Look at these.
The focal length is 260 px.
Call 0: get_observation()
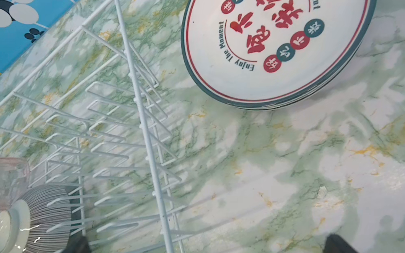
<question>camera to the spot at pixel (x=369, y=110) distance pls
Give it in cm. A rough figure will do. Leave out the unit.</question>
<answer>22</answer>
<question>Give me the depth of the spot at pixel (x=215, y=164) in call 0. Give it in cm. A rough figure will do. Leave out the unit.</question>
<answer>30</answer>
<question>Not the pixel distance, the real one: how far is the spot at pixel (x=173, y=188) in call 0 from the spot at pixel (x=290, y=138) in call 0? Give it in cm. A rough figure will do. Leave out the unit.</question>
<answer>15</answer>
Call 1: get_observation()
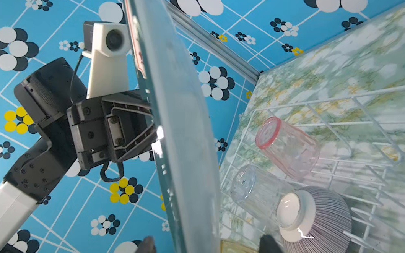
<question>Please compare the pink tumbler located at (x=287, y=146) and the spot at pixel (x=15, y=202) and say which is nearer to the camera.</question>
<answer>spot at pixel (x=15, y=202)</answer>
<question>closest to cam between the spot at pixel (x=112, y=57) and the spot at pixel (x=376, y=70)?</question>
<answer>spot at pixel (x=112, y=57)</answer>
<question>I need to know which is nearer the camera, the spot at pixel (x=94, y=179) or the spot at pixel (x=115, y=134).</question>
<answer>spot at pixel (x=115, y=134)</answer>
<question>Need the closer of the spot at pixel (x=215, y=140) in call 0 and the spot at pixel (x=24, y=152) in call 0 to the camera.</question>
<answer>spot at pixel (x=215, y=140) in call 0</answer>
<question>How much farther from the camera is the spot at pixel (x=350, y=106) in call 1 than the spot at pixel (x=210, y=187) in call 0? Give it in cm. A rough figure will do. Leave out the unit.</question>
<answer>19</answer>
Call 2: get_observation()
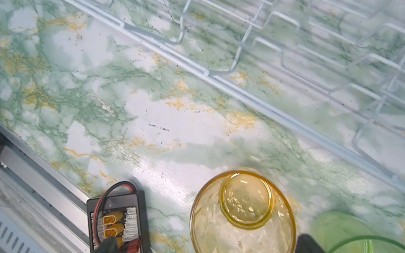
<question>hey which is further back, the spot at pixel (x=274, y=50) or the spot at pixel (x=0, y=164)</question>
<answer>spot at pixel (x=0, y=164)</answer>
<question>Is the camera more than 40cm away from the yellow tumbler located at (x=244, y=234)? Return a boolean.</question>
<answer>False</answer>
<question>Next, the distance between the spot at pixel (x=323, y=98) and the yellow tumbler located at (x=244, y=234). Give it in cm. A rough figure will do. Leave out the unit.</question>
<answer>17</answer>
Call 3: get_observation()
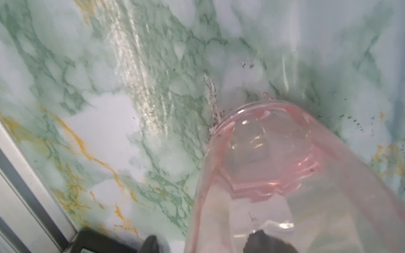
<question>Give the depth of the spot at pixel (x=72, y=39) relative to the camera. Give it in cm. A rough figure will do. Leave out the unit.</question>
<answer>11</answer>
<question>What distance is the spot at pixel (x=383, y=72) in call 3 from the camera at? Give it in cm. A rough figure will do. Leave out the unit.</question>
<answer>11</answer>
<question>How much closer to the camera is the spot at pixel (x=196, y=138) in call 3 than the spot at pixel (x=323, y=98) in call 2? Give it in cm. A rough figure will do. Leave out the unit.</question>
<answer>14</answer>
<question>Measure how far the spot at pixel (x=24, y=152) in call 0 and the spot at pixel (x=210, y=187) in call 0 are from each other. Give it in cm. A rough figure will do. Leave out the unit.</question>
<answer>43</answer>
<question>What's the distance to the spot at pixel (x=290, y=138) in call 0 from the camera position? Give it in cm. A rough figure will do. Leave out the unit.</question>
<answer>26</answer>
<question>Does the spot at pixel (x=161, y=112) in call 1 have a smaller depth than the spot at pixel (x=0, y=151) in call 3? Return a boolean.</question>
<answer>True</answer>
